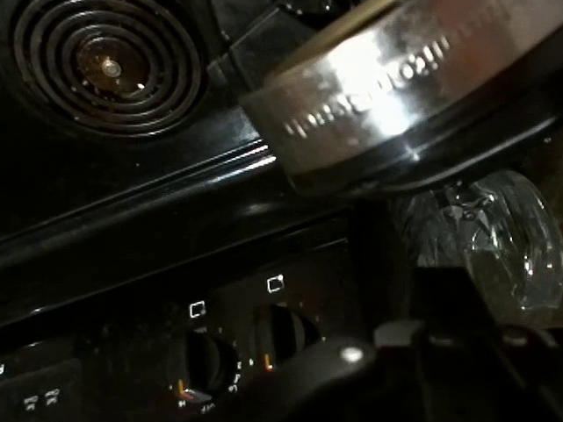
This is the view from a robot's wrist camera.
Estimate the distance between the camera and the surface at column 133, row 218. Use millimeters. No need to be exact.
About 681 mm from the camera.

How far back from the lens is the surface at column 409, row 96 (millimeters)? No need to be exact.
I'd say 151 mm.

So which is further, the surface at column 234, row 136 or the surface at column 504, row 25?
I'd go with the surface at column 234, row 136.

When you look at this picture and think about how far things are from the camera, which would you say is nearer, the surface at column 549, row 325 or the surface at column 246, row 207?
The surface at column 549, row 325.

